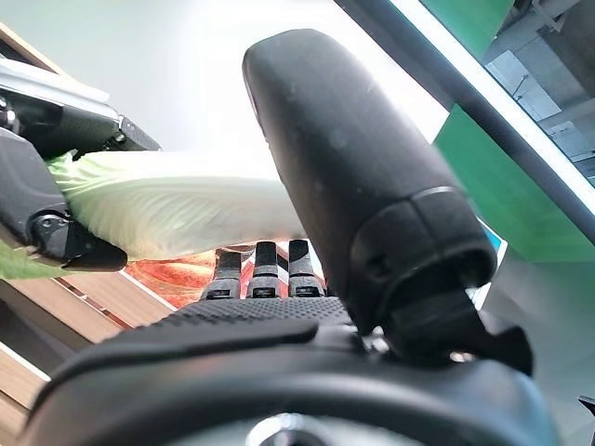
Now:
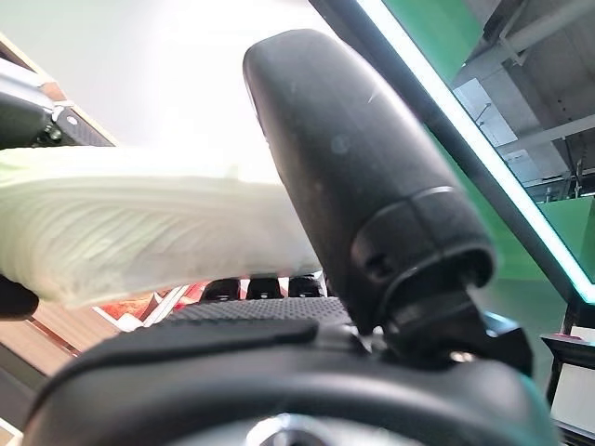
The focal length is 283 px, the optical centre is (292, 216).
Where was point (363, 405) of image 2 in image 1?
on the gripper
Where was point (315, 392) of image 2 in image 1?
on the gripper
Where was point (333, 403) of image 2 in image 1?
on the gripper
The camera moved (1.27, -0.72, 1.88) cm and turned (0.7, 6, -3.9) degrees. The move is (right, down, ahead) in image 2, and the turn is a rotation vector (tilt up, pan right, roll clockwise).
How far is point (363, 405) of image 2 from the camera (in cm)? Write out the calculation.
In image 1: it moves with the camera, so can't triangulate
Depth by eye ≈ 4.8 cm
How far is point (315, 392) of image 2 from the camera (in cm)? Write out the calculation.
In image 1: it moves with the camera, so can't triangulate
Depth by eye ≈ 5.0 cm
